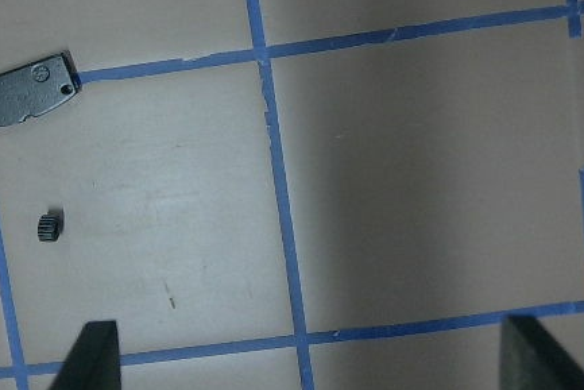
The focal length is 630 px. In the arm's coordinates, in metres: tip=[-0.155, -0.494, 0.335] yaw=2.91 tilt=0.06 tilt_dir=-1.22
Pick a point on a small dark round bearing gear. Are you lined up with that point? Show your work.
Small dark round bearing gear: pixel (51, 224)
Going straight down, the gripper lands at: (291, 152)
Gap right in the picture ~ -0.194 m
Gap up in the picture ~ -0.053 m
Picture right, in the arm's axes = (cos(yaw), sin(yaw)) = (cos(2.91), sin(2.91)) = (-0.973, 0.230)
Picture up, in the arm's axes = (-sin(yaw), cos(yaw)) = (-0.230, -0.973)
Move = gap right * picture right + gap up * picture up = -0.194 * (-0.973, 0.230) + (-0.053) * (-0.230, -0.973) = (0.201, 0.007) m
Target = tip + move = (-0.155, -0.494) + (0.201, 0.007) = (0.046, -0.487) m
Length of the move = sqrt(0.201**2 + 0.007**2) = 0.201 m
Lined up (within 0.02 m)? 0.201 >= 0.02, so no
